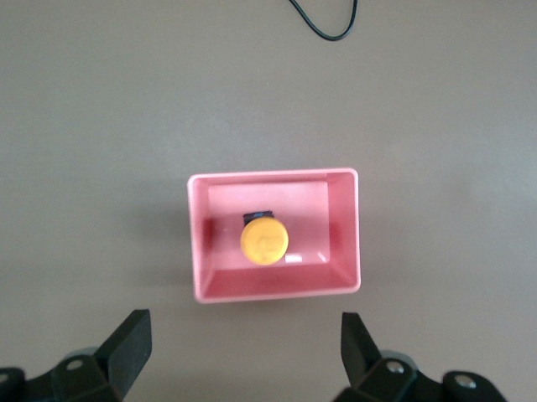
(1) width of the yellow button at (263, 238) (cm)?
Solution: about 3.8 centimetres
